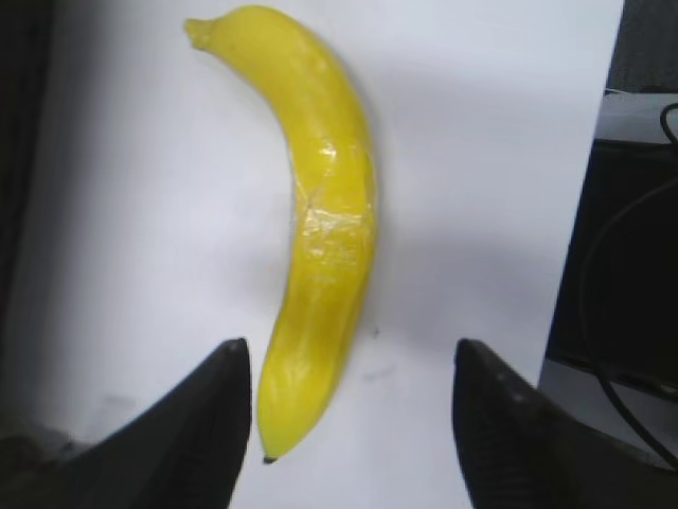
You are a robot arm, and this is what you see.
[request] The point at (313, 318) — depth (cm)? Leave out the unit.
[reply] 19.2
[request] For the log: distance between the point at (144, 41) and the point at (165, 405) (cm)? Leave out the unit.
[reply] 18.2
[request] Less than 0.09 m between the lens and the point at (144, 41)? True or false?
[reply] false
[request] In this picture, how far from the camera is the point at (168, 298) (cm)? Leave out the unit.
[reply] 22.5
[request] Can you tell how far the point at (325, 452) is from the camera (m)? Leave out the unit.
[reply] 0.229
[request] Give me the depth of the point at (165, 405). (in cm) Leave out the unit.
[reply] 8.9
